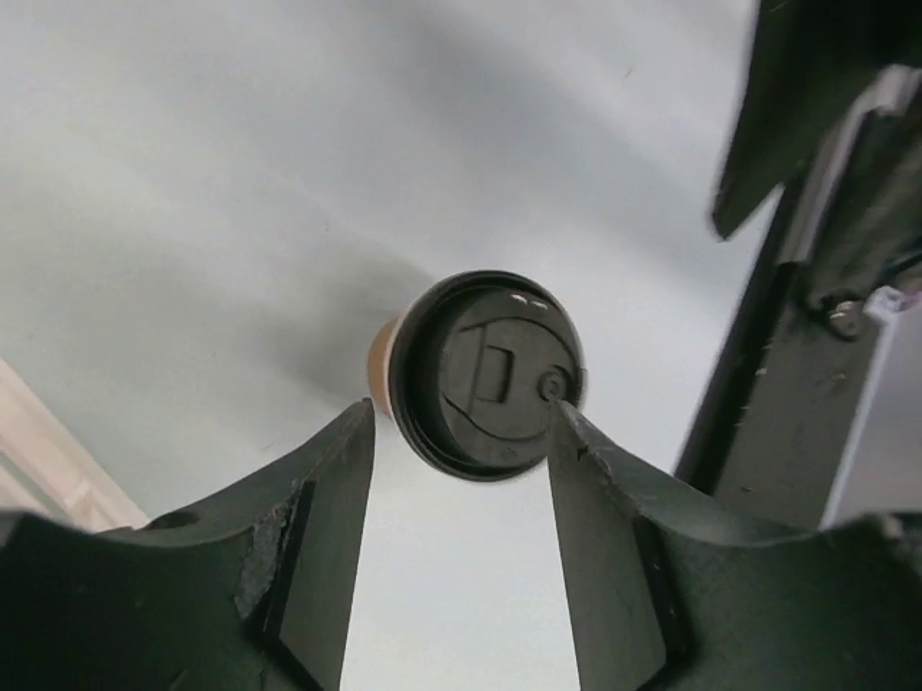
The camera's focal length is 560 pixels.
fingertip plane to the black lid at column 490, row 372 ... 5.4 centimeters
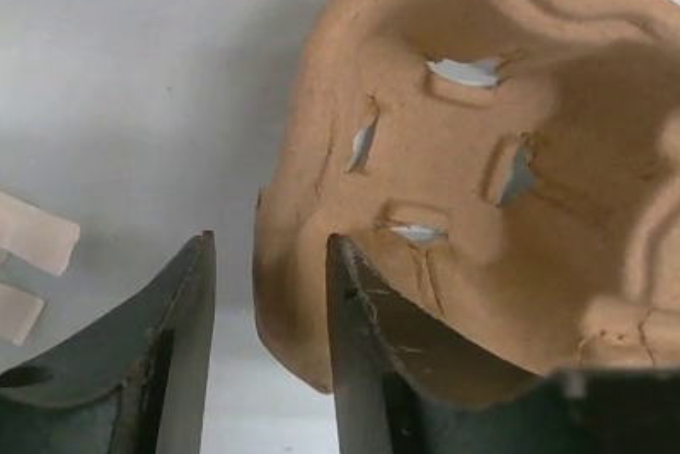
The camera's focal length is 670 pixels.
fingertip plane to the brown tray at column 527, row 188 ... 2.5 centimeters
